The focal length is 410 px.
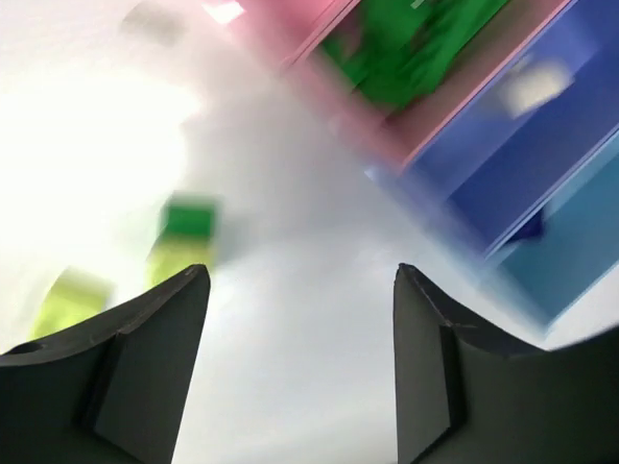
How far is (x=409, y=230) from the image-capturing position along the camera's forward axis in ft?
0.975

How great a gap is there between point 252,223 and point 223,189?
0.096ft

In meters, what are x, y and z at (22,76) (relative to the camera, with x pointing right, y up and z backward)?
(-0.159, 0.086, -0.222)

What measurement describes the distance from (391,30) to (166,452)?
0.212 m

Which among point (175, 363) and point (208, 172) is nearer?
point (175, 363)

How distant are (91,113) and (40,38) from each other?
0.045m

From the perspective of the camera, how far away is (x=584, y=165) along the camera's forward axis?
22.6 cm

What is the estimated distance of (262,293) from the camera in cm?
28.9

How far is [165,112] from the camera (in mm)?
242

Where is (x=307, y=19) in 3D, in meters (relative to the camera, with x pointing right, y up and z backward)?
(-0.001, 0.125, -0.239)

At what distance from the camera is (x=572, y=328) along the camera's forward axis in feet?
1.175

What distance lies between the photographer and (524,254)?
0.308 metres

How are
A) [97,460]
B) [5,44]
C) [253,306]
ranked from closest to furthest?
[97,460] → [5,44] → [253,306]

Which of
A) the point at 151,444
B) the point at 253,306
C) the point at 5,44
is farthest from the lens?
the point at 253,306

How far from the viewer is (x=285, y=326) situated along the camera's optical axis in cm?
30.1

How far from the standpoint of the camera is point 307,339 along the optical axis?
308mm

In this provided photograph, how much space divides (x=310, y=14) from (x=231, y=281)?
0.577 feet

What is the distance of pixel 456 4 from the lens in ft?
0.739

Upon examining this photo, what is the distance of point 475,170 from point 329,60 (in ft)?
0.444

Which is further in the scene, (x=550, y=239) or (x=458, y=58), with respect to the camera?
(x=550, y=239)

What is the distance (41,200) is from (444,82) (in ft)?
0.819

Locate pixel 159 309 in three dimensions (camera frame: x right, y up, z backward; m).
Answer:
(-0.038, -0.019, -0.102)

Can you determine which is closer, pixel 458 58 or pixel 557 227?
pixel 458 58
